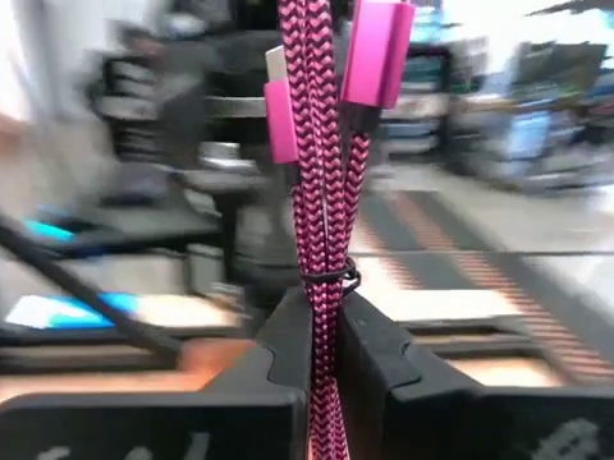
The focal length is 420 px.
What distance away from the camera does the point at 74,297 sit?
0.461 meters

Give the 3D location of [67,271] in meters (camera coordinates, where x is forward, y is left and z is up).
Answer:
(0.459, 0.276, -0.048)

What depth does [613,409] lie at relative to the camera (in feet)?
0.121

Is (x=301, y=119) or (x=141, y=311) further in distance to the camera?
(x=141, y=311)

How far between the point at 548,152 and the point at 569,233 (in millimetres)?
1490

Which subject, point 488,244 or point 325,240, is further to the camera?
point 488,244

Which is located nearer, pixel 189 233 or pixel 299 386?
pixel 299 386

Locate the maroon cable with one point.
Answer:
[317, 152]

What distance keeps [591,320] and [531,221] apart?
1.568 metres

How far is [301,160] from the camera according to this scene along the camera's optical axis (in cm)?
8.5

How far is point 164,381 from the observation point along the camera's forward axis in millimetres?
502

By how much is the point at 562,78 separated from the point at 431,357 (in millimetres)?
5043

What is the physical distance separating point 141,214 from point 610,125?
4.932 m

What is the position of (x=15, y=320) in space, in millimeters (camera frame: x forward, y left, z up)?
(567, 418, -130)

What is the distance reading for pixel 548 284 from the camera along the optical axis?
8.547ft

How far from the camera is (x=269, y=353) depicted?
6.8 cm

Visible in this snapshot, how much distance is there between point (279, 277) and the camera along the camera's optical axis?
0.491 meters

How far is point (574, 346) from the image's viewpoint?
2.021 meters
